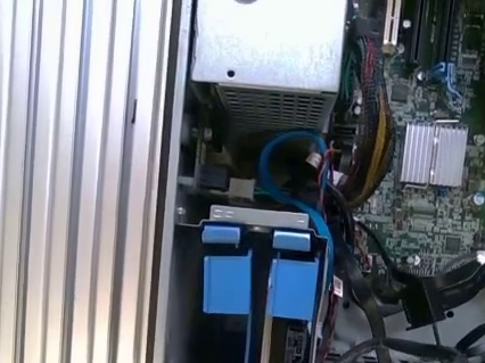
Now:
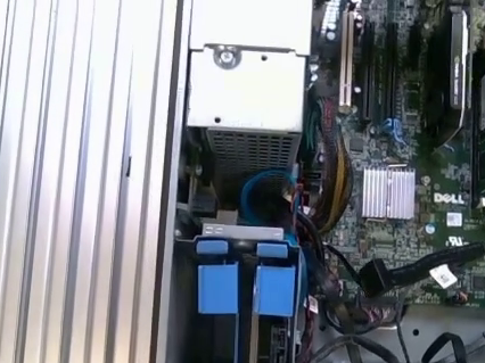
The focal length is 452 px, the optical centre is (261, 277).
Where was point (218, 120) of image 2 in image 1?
[231, 73]
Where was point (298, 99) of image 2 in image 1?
[337, 50]
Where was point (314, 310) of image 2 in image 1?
[339, 292]
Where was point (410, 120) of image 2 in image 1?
[467, 63]
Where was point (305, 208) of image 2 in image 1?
[335, 175]
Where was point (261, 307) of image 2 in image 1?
[276, 308]
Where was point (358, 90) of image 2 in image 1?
[407, 24]
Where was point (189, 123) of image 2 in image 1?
[195, 77]
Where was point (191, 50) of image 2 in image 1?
out of view
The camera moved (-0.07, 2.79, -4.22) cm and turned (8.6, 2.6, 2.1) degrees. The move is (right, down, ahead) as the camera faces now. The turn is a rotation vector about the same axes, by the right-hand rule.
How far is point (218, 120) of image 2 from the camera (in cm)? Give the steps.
In image 1: (231, 73)
Lens distortion: small
With the camera's turn undone = (231, 73) rotated by (-8.6, -2.6, -2.1) degrees = (207, 151)
Shift in y = 151 - 120 = 31 px
Pixels from centre = 151 - 277 = -126 px
Depth = (focal length · move down - pixels from centre · move ahead) / shift = (452 · 2.79 - (-126) · (-4.22)) / 31 = (1261.08 - 531.72) / 31 = 729.36 / 31 = 23.5 cm
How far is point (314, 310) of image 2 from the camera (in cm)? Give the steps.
In image 1: (339, 292)
Lens distortion: small
With the camera's turn undone = (339, 292) rotated by (-8.6, -2.6, -2.1) degrees = (321, 358)
Shift in y = 358 - 310 = 48 px
Pixels from centre = 358 - 277 = 81 px
Depth = (focal length · move down - pixels from centre · move ahead) / shift = (452 · 2.79 - 81 · (-4.22)) / 48 = (1261.08 - (-341.82)) / 48 = 1602.9 / 48 = 33.4 cm
